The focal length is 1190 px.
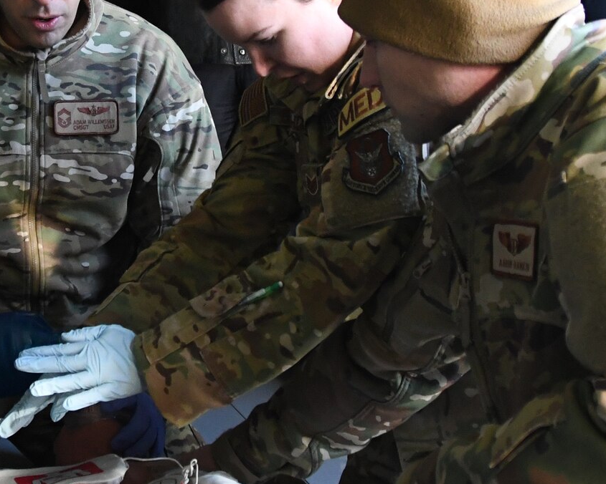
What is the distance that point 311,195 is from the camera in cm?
201

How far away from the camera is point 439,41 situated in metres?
1.29

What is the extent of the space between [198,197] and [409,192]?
0.77m

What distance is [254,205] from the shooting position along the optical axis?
7.06ft

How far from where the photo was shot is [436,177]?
1.44m

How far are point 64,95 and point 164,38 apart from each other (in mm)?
284

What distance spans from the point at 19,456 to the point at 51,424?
0.39ft

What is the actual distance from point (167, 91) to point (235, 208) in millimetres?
514

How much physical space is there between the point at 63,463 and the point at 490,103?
4.05 feet

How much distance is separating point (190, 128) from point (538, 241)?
1371 mm

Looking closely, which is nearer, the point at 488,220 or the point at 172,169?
the point at 488,220

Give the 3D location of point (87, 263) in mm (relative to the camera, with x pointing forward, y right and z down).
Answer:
(2573, -471, 46)

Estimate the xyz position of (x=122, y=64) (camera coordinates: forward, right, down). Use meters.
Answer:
(2.53, -0.39, -0.39)

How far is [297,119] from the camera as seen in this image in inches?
81.1

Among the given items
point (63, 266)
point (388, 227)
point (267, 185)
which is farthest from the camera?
point (63, 266)

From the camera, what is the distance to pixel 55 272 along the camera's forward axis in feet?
8.27

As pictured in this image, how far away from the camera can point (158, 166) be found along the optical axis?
2.57 metres

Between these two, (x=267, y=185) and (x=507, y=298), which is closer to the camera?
(x=507, y=298)

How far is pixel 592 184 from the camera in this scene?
117 centimetres

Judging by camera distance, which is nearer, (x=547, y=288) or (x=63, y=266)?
(x=547, y=288)

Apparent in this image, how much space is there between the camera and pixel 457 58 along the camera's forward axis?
1.30 meters

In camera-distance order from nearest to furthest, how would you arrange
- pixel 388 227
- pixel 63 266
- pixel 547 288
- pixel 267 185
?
1. pixel 547 288
2. pixel 388 227
3. pixel 267 185
4. pixel 63 266

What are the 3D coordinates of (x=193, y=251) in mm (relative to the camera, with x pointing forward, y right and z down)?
(2168, -200, 17)
